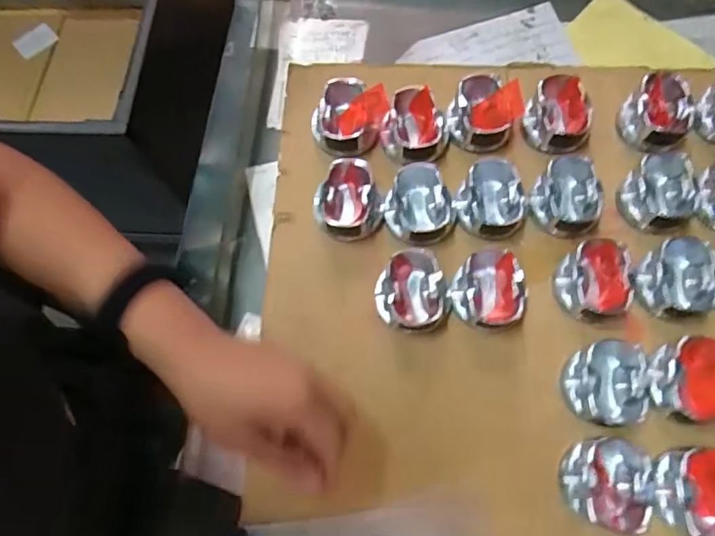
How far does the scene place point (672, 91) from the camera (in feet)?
1.731

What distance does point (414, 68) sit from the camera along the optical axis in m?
0.600

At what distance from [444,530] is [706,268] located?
0.329 meters

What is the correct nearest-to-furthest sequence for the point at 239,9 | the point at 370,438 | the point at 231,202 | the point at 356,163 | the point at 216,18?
the point at 370,438 → the point at 356,163 → the point at 231,202 → the point at 239,9 → the point at 216,18

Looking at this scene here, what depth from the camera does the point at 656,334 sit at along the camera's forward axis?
0.485 m

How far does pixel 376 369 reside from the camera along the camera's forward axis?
0.507 m

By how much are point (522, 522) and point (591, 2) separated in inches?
22.88

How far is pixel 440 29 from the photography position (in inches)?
24.75

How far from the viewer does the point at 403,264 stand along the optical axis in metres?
0.504

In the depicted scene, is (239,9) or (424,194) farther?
(239,9)

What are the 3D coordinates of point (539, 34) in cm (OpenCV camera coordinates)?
(21.7, -27.8, 62.2)

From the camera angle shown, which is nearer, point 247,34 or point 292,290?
point 292,290

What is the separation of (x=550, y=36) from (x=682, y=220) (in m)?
0.272

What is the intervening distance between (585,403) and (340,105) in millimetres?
380

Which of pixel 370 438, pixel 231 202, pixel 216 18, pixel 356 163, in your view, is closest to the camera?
pixel 370 438

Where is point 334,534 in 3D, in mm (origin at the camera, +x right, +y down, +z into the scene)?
(-19, 222, 434)

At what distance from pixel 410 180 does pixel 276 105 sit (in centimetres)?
19.4

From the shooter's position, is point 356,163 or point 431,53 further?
point 431,53

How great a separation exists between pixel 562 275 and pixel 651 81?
236 mm

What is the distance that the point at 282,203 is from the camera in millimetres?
554

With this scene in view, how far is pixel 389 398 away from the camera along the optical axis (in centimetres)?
50.2

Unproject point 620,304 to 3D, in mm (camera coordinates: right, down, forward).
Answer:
(232, 33, 460)

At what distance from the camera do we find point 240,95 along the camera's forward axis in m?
0.604
